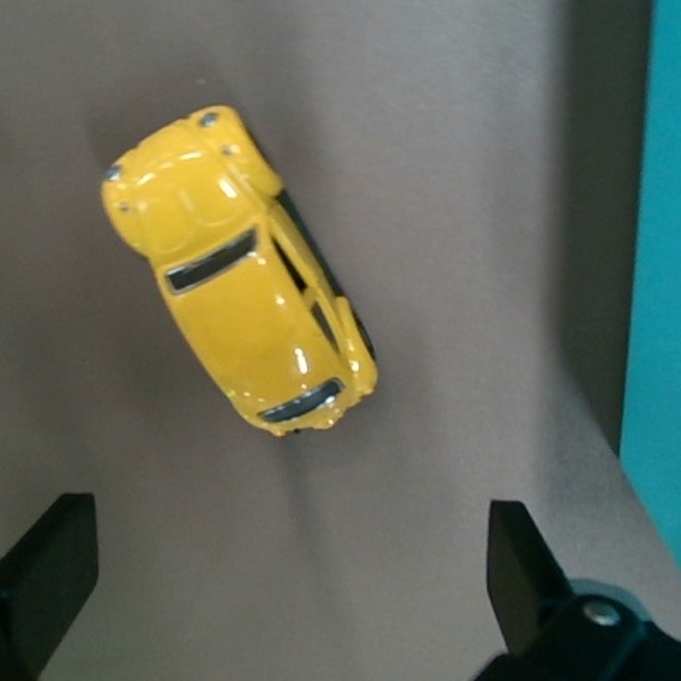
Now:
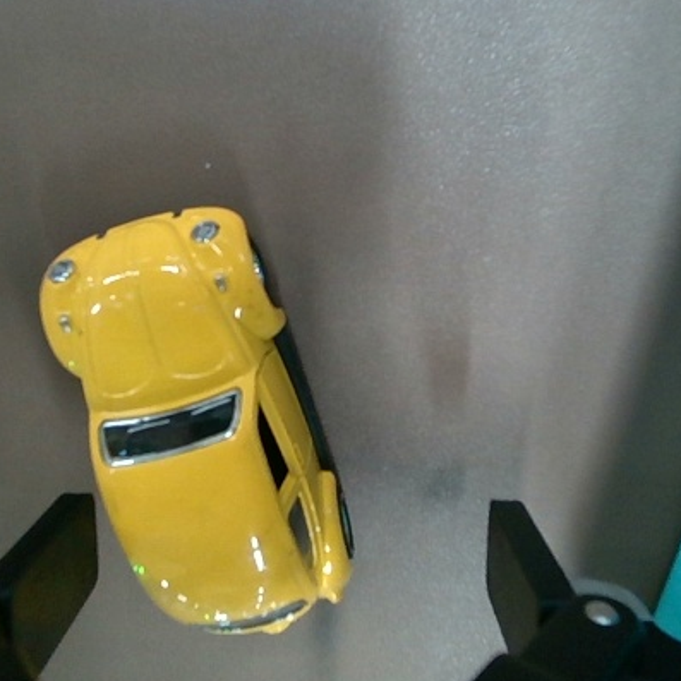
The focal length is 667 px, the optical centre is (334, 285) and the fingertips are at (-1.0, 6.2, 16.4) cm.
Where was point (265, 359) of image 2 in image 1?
[272, 208]
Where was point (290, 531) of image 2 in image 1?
[315, 325]
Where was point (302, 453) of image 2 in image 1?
[314, 272]
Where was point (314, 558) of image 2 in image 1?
[340, 350]
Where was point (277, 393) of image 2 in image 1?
[287, 234]
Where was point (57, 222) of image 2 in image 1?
[102, 149]
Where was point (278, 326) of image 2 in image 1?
[278, 187]
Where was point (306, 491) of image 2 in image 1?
[322, 297]
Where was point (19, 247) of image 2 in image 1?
[79, 175]
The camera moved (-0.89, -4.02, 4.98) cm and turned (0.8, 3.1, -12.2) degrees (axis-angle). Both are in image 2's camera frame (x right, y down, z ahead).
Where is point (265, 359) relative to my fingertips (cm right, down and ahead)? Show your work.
Same point in image 1: (272, 208)
Lens distortion: small
With the camera's turn undone = (272, 208) rotated by (-0.8, -3.1, 12.2) degrees = (253, 202)
Parallax in y = 202 − 359 = -157 px
Pixels from centre = 202 − 285 = -83 px
Depth = (focal length × move down − pixels from centre × move ahead) ÷ parallax = (667 × (-4.02) − (-83) × 4.98) ÷ (-157) = (-2681.34 − (-413.34)) ÷ (-157) = -2268 ÷ (-157) = 14.4 cm
Right of the camera = (x − centre x) × depth ÷ focal length = (265 − 334) × 14.4 ÷ 667 = -1.5 cm
Down from the camera = (y − centre y) × depth ÷ focal length = (359 − 285) × 14.4 ÷ 667 = 1.6 cm
Offset = (right, down, depth) − fingertips = (-1.5, 1.6, 14.4) − (-1.0, 6.2, 16.4) = (-0.5, -4.6, -2.0) cm
Would the fingertips close on that exact spot? no
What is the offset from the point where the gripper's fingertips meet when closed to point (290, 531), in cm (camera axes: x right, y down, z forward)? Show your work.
Same point in image 1: (315, 325)
Lens distortion: small
With the camera's turn undone = (315, 325) rotated by (-0.8, -3.1, 12.2) degrees = (270, 326)
Parallax in y = 326 − 531 = -205 px
Pixels from centre = 326 − 285 = 41 px
Depth = (focal length × move down − pixels from centre × move ahead) ÷ parallax = (667 × (-4.02) − 41 × 4.98) ÷ (-205) = (-2681.34 − 204.18) ÷ (-205) = -2885.52 ÷ (-205) = 14.1 cm
Right of the camera = (x − centre x) × depth ÷ focal length = (290 − 334) × 14.1 ÷ 667 = -0.9 cm
Down from the camera = (y − centre y) × depth ÷ focal length = (531 − 285) × 14.1 ÷ 667 = 5.2 cm
Offset = (right, down, depth) − fingertips = (-0.9, 5.2, 14.1) − (-1.0, 6.2, 16.4) = (0.1, -1.0, -2.3) cm
Would the fingertips close on that exact spot? maybe
